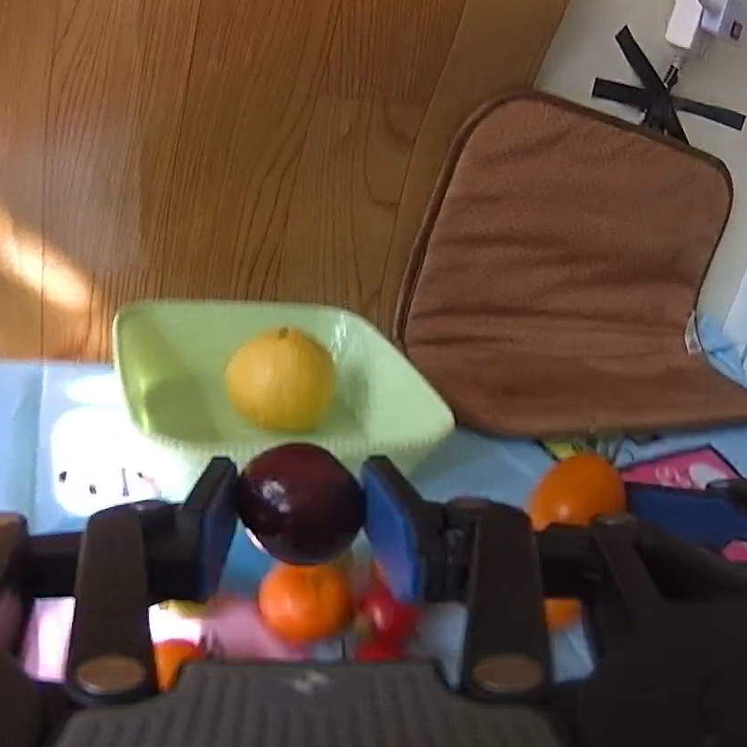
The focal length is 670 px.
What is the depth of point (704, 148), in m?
0.603
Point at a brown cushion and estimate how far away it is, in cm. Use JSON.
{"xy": [564, 275], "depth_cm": 58.7}
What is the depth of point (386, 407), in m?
0.421
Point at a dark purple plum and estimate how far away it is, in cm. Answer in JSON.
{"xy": [299, 502], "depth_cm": 13.7}
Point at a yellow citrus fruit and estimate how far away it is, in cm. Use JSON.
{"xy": [280, 379], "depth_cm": 38.9}
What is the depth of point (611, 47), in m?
0.517
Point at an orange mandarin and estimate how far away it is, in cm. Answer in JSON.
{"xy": [304, 600], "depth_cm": 26.1}
